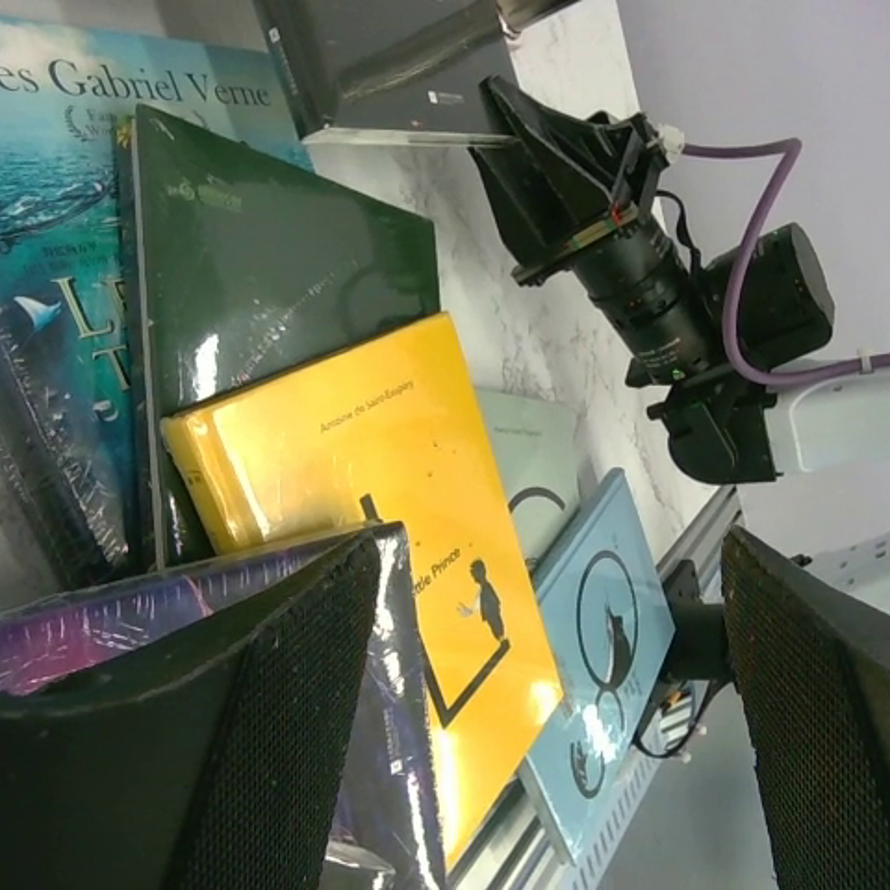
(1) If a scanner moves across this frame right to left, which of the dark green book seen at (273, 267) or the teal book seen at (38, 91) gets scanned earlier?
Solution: the dark green book
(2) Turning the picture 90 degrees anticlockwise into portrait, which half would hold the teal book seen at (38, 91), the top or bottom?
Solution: bottom
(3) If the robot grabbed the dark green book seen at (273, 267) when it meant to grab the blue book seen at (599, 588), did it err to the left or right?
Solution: left
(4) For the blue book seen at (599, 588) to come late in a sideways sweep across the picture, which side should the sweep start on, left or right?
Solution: left
